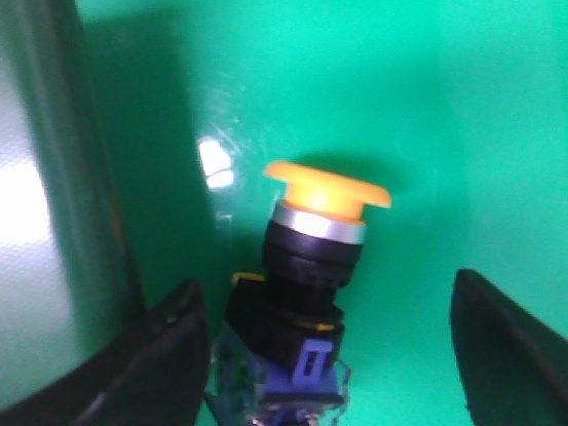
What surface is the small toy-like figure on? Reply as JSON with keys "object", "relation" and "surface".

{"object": "small toy-like figure", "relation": "on", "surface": "smooth green surface"}

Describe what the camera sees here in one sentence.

A blurry close-up of a small, mostly dark toy-like figure on a smooth green surface, with a grey strip along the left side and dark gripper fingertips at the lower edges.

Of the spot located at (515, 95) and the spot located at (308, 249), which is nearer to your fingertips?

the spot located at (308, 249)

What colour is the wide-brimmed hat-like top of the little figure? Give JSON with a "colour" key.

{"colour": "orange"}

